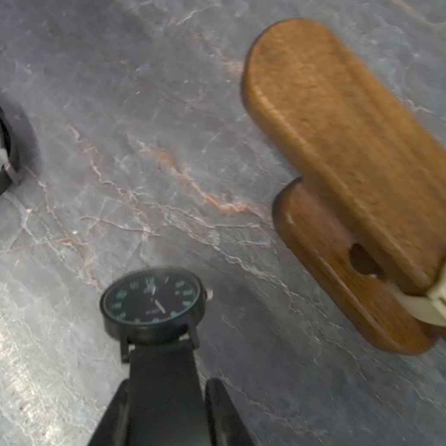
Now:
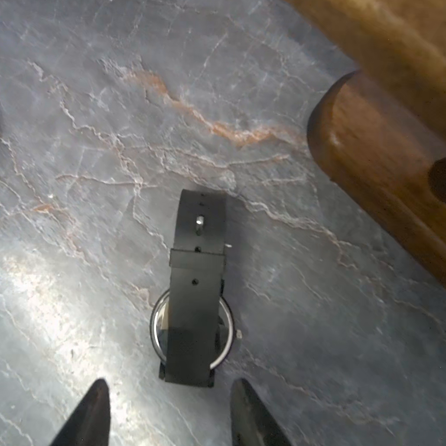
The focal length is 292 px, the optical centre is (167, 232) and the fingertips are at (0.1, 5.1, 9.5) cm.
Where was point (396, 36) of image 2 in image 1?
[325, 173]
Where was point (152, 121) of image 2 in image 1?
[161, 186]
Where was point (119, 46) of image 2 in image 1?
[141, 126]
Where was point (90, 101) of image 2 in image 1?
[114, 163]
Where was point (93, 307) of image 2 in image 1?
[100, 327]
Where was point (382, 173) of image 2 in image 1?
[320, 247]
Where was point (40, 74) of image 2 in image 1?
[76, 137]
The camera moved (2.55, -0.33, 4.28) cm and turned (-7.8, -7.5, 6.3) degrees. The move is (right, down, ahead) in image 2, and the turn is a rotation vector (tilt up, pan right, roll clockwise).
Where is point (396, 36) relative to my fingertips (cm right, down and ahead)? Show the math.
In image 1: (325, 173)
Lens distortion: small, but non-square pixels can throw off triangulation
Depth ≈ 7.6 cm
Right of the camera ≈ 6.0 cm
Down from the camera ≈ -4.8 cm
Offset = (right, down, depth) - fingertips = (6.0, -4.8, 7.6) - (0.1, 5.1, 9.5) = (5.9, -9.9, -1.9) cm
Would the fingertips close on that exact spot? no
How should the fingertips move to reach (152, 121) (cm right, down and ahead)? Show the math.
In image 1: (161, 186)
Lens distortion: small
With the camera's turn undone = (161, 186) rotated by (7.8, 7.5, -6.3) degrees = (192, 143)
Shift in x = 192 - 152 = 40 px
Pixels from centre = 192 - 167 = 25 px
Depth = (focal length · move right - pixels from centre · move ahead) / shift = (292 · 2.55 - 25 · 4.28) / 40 = (744.6 - 107) / 40 = 637.6 / 40 = 15.9 cm
Right of the camera ≈ -0.8 cm
Down from the camera ≈ -5.6 cm
Offset = (right, down, depth) - fingertips = (-0.8, -5.6, 15.9) - (0.1, 5.1, 9.5) = (-0.9, -10.7, 6.4) cm
Would the fingertips close on that exact spot? no
